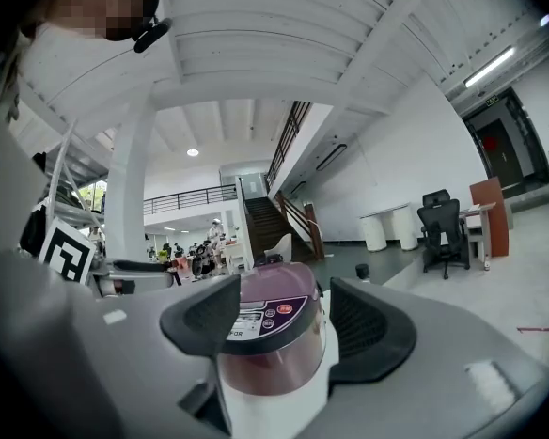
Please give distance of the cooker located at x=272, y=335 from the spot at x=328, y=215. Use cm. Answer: 463.1 cm
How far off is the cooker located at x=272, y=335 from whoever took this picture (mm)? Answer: 169 mm
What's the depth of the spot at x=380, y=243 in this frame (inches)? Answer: 90.4 in
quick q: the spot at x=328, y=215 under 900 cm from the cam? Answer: Yes
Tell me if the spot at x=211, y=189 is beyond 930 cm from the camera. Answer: No
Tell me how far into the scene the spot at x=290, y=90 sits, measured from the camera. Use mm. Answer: 1247 mm
